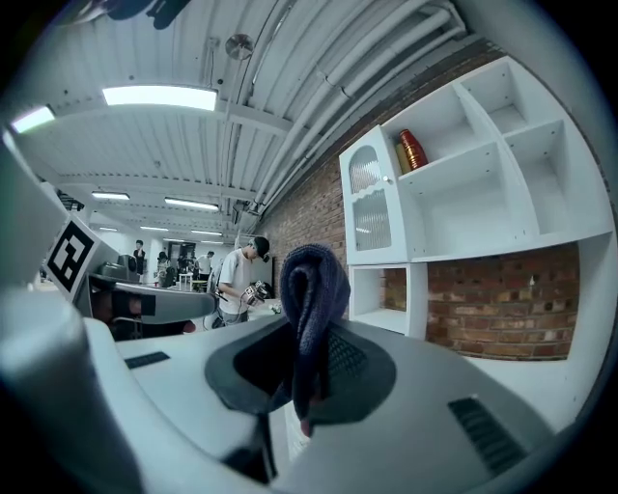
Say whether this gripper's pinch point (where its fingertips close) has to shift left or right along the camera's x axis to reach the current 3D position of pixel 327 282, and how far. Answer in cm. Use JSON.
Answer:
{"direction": "right", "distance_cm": 1.9}

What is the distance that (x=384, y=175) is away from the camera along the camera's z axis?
0.534 metres

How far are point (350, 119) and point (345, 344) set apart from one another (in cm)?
174.5

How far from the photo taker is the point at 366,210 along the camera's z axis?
625 millimetres

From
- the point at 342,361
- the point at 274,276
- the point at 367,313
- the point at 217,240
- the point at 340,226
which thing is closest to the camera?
the point at 342,361

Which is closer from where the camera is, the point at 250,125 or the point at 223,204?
the point at 250,125

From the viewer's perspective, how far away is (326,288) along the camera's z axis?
3.16 inches

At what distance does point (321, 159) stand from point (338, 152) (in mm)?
320

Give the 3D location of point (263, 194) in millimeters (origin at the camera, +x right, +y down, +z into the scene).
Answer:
(-884, -1005, 2781)

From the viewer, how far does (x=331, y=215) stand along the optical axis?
1.339 m

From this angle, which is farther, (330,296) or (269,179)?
(269,179)

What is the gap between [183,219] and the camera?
3276mm

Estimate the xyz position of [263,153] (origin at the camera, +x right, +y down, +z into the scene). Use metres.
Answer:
(-0.678, -1.396, 1.990)

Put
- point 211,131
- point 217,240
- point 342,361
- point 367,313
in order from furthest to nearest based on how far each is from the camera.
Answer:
point 217,240, point 211,131, point 367,313, point 342,361

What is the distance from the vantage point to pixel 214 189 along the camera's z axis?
270.2cm

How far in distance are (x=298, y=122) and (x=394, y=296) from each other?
1592 millimetres

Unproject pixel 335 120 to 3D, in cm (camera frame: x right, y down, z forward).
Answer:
(26.8, -117.8, 112.3)

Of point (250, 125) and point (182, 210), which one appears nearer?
point (250, 125)

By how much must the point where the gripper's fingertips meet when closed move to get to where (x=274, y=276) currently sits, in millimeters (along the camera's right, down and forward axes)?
(-583, 530, 2477)

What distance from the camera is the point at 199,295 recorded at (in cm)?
12.5

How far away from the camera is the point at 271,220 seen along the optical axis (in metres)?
3.093

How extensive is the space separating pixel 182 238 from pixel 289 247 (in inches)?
142.62

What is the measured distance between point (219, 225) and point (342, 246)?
12.620ft

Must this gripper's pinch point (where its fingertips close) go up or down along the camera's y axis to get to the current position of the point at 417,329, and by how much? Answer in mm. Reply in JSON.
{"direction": "down", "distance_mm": 289}

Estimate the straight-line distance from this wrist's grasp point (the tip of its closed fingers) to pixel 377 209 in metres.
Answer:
0.594

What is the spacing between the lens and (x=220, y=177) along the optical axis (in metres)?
2.402

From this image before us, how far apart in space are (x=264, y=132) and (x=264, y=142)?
17.1 cm
